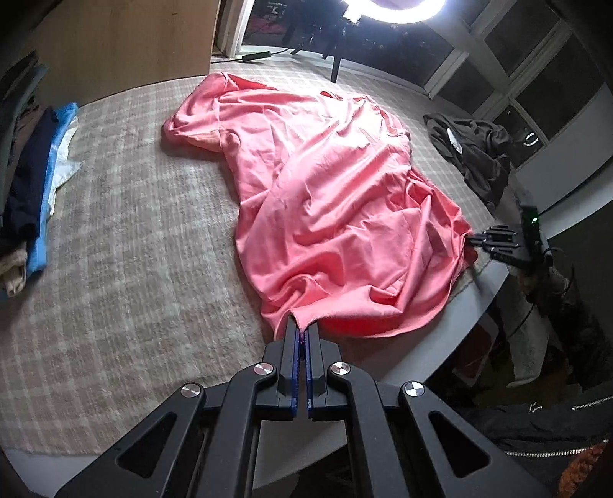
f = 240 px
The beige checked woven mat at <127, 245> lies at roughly 7.4 in from the camera.
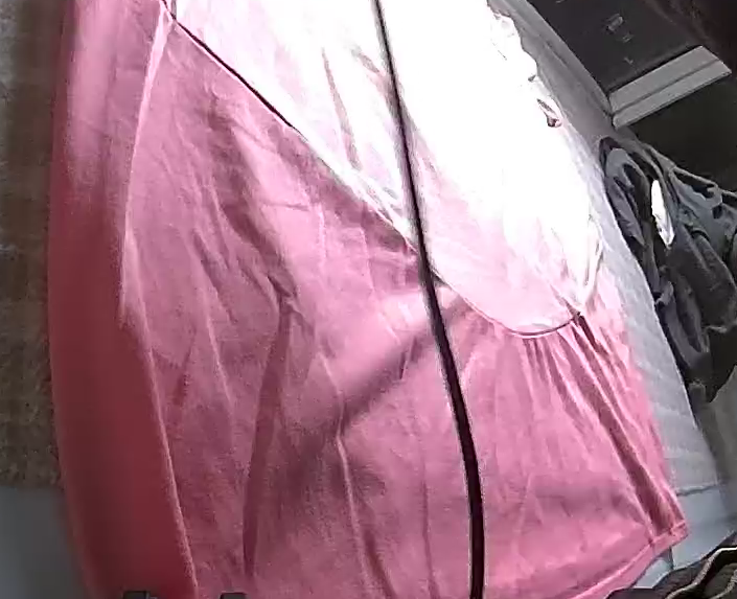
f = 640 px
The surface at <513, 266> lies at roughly 13.7 in from the camera.
